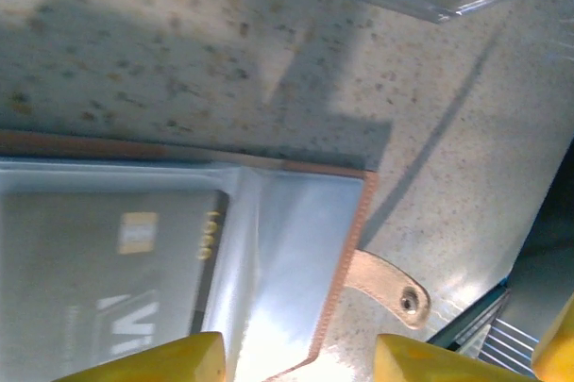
<question>How distant is the dark card at (106,265) from the gripper fingertips?</question>
<answer>5.2 centimetres.</answer>
